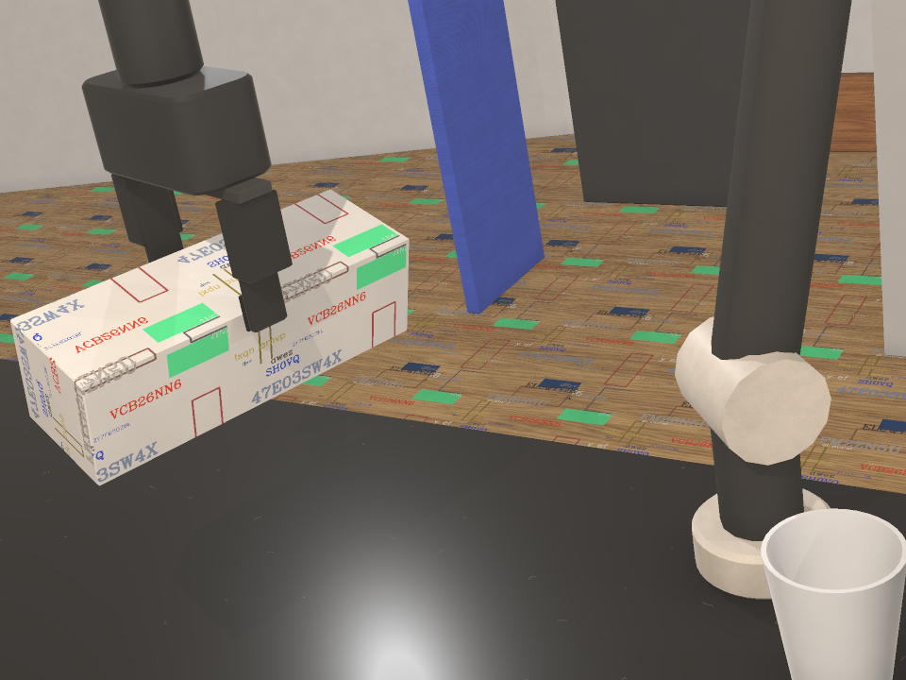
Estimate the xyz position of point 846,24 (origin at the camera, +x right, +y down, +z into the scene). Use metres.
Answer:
(0.219, -0.176, 0.717)

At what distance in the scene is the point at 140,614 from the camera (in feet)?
3.12

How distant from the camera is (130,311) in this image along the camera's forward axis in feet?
2.22

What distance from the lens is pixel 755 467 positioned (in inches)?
32.02

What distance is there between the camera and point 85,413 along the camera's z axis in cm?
63.6

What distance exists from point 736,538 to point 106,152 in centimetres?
46.5

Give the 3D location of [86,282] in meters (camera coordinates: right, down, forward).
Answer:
(-1.094, -0.170, 3.834)

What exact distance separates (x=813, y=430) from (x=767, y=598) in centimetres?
12.0

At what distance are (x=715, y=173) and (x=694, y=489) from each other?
8.460 ft

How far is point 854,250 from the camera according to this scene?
10.064ft

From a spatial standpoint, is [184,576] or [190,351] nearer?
[190,351]

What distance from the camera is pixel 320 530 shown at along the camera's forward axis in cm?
100.9

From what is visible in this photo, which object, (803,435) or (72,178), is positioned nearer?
(803,435)

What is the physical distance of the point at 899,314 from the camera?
2.53 meters

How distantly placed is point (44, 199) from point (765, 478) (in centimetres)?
430.7

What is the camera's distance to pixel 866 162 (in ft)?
11.72

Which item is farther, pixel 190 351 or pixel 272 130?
pixel 272 130
